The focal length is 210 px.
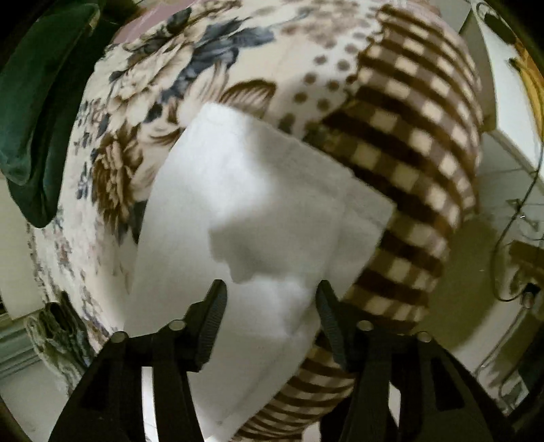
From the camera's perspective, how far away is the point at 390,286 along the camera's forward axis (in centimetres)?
14.0

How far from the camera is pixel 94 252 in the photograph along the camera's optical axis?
0.904 feet

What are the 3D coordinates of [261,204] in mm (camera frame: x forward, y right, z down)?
(146, -6, -18)

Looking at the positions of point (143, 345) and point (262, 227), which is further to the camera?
point (262, 227)

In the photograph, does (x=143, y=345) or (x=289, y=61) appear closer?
(x=143, y=345)

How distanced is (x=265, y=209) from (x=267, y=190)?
0.54 inches

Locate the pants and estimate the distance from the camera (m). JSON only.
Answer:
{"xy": [258, 203], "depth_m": 0.147}

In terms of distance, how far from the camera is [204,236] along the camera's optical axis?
6.69 inches

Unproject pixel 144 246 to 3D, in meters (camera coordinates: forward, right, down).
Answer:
(0.204, -0.140, 0.019)

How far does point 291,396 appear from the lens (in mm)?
180

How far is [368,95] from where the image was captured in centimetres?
12.4

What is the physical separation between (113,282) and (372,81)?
0.412 meters

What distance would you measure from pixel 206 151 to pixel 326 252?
126mm

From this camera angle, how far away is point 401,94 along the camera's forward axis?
0.114 meters

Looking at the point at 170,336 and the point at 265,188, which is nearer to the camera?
the point at 170,336

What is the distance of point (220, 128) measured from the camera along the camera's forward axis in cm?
15.9

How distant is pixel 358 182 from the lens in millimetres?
135

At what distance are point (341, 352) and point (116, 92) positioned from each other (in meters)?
0.447

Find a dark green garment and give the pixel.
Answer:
(37,112)
